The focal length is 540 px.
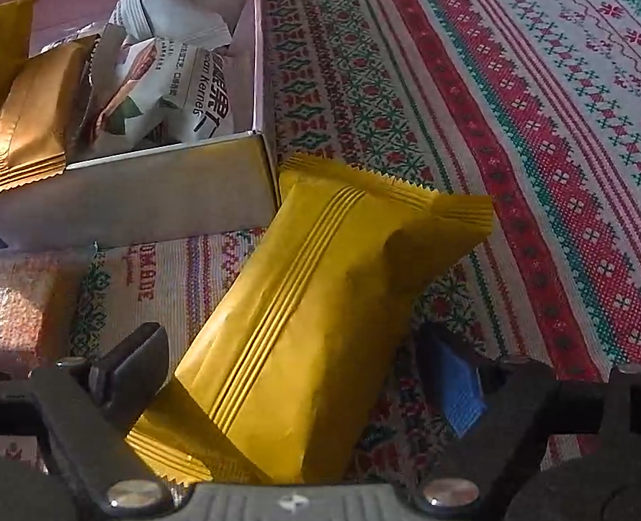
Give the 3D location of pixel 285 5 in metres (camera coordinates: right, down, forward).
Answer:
(-0.019, -0.143, 0.279)

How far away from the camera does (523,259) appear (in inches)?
6.94

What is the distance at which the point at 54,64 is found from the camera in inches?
7.49

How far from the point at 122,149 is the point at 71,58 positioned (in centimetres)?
6.0

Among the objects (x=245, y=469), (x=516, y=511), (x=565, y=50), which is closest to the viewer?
(x=516, y=511)

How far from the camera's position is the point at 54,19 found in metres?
0.292

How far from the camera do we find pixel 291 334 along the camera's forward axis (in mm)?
120

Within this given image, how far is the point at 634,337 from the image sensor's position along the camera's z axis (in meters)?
0.155

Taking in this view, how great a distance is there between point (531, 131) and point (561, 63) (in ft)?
0.187

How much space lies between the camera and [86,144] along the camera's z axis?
16.8 cm

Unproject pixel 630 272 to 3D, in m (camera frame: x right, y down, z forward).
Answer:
(0.110, 0.006, 0.168)

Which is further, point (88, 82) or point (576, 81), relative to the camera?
point (576, 81)

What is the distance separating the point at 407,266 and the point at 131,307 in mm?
99

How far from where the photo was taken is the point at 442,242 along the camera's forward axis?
0.139 metres

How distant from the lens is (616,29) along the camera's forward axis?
0.810ft

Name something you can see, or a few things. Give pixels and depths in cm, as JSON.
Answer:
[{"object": "open box", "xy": [44, 219], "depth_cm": 17.4}, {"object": "large yellow packet", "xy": [317, 321], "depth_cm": 12.0}, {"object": "wafer pack", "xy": [19, 310], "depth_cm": 15.8}]

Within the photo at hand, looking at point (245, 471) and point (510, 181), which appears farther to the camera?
point (510, 181)
